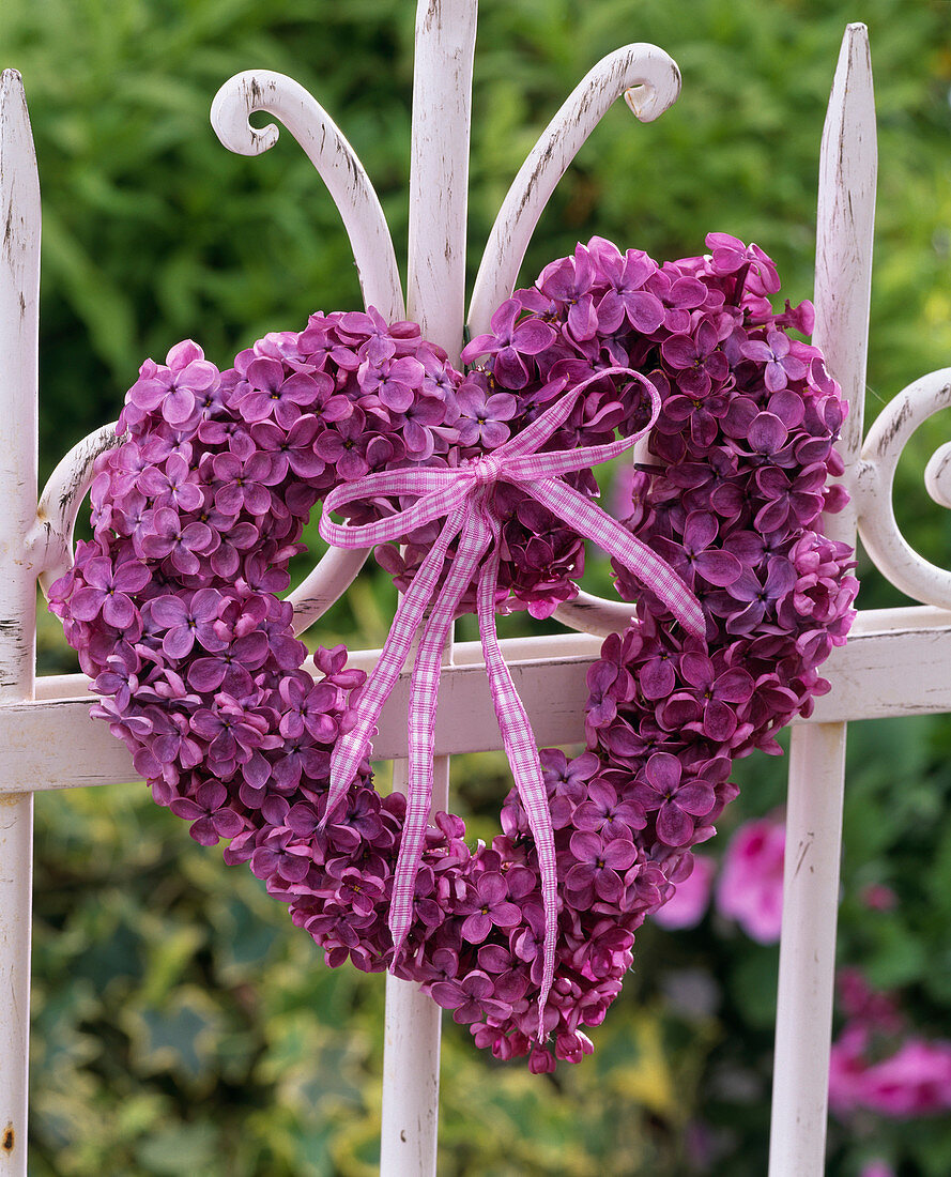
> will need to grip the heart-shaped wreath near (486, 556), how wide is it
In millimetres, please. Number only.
221
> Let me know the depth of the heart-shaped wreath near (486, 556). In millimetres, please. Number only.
574
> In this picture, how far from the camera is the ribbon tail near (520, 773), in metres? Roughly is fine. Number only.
0.56
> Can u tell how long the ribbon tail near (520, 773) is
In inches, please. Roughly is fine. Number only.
5
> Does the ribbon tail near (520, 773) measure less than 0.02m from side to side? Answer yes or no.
yes
